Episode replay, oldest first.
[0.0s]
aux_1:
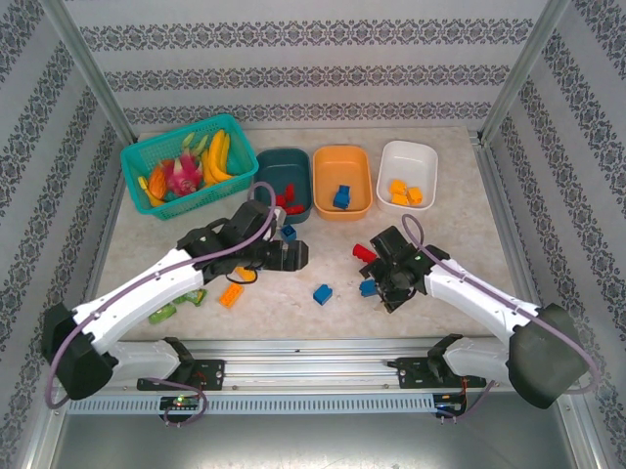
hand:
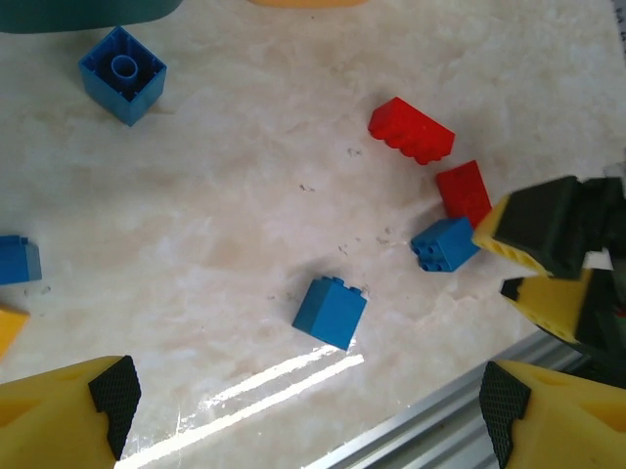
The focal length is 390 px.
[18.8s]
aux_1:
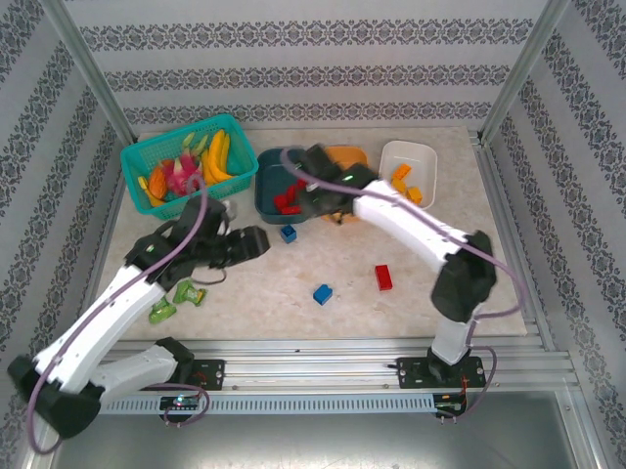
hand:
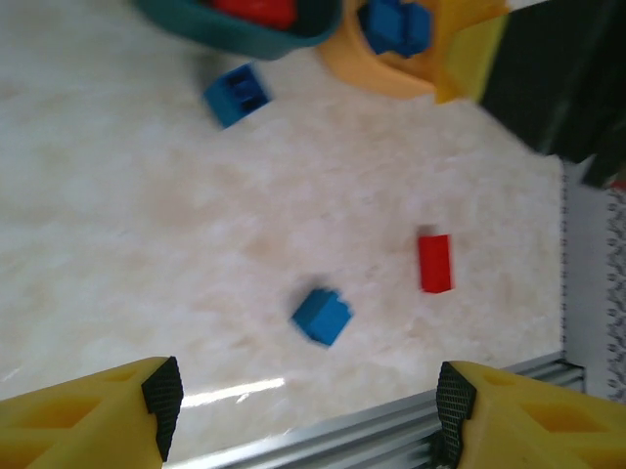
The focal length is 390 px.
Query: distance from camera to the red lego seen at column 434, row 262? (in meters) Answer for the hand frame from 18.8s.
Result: Approximately 0.425 meters
